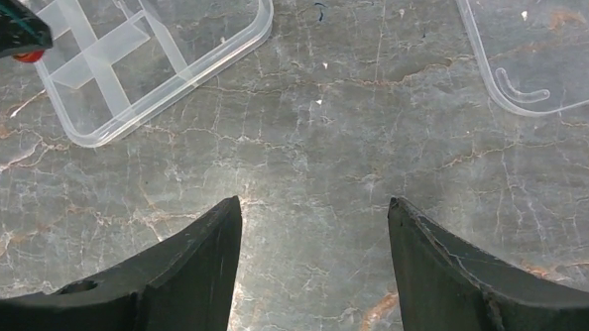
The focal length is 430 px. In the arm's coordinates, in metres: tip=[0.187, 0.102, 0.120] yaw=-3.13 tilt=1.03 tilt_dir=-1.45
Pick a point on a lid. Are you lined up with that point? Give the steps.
Lid: pixel (158, 15)
Where the gripper would land if lowered straight down: (349, 209)
Error right in the image ~ -0.133 m
Error up in the image ~ 0.136 m
Image right, in the arm's axes = (cos(yaw), sin(yaw)) = (cos(-3.13), sin(-3.13)) = (-1.000, -0.012)
Image up, in the arm's axes = (-sin(yaw), cos(yaw)) = (0.012, -1.000)
Move = error right * image right + error up * image up = -0.133 * (-1.000, -0.012) + 0.136 * (0.012, -1.000) = (0.135, -0.134) m
Goal = tip + move = (0.187, 0.102) + (0.135, -0.134) = (0.322, -0.032) m
Length of the move = sqrt(0.135**2 + (-0.134)**2) = 0.190 m
Lined up (within 0.02 m)? 0.190 >= 0.02, so no
